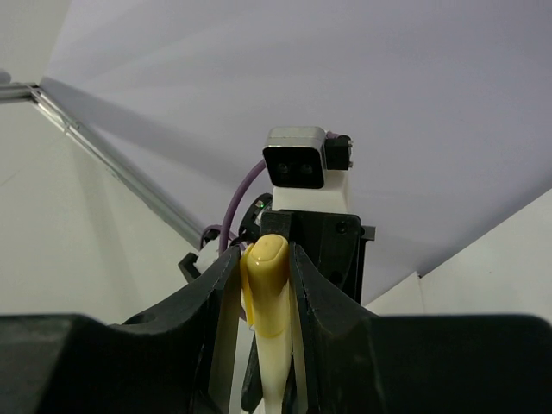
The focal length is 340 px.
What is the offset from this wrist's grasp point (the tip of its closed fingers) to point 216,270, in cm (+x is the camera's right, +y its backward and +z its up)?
(-1.5, 3.8, -0.1)

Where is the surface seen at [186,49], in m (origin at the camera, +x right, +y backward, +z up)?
(-0.167, -0.624, 0.295)

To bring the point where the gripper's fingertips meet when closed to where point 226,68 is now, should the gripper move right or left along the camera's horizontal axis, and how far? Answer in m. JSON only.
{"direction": "left", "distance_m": 0.089}

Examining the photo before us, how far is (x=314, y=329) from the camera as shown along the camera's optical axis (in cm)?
6.2

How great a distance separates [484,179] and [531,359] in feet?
2.256

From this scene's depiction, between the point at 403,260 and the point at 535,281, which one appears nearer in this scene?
the point at 535,281

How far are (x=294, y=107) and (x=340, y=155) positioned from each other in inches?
16.21

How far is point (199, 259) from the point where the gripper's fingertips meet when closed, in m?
0.392

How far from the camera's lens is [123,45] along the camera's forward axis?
645 mm

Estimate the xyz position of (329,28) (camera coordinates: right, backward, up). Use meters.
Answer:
(0.087, -0.562, 0.301)

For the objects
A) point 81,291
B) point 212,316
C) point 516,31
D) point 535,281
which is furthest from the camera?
point 81,291

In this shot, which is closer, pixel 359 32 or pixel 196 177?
pixel 359 32

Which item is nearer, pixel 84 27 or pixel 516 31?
pixel 516 31

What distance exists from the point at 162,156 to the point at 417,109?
51.6 cm

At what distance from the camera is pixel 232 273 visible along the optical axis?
113 mm

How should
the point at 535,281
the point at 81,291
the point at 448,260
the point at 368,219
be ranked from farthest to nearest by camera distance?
the point at 81,291 → the point at 368,219 → the point at 448,260 → the point at 535,281

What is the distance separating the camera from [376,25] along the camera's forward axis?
56.3 centimetres

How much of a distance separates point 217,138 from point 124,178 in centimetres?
23.5

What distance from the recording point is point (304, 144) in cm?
22.9

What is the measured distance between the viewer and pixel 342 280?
218mm

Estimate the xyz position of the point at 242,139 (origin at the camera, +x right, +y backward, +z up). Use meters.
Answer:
(-0.069, -0.676, 0.139)

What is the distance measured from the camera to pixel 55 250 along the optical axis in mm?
918

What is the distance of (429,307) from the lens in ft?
1.917

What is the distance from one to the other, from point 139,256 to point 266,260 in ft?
2.845

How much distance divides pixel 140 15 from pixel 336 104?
0.393 m

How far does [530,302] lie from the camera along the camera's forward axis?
0.424m

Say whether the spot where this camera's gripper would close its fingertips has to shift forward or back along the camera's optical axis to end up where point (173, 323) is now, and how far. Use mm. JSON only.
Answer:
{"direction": "back", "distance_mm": 82}
